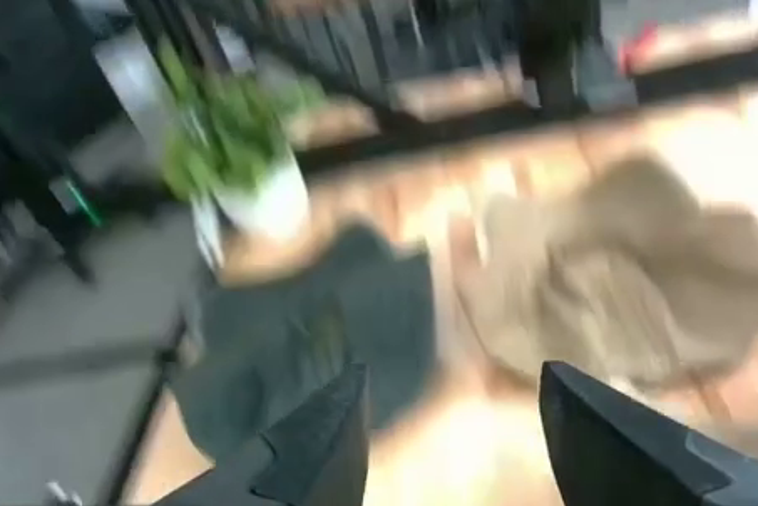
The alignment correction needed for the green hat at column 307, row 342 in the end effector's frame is 9 centimetres left and 12 centimetres down.
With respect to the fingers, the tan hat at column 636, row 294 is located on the right.
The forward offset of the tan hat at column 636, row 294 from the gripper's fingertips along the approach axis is 25 centimetres.
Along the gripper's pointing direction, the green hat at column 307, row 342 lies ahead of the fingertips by 28 centimetres.
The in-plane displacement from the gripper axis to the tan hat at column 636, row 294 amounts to 14 centimetres right and 7 centimetres down.
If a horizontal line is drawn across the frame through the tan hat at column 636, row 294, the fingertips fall below it.
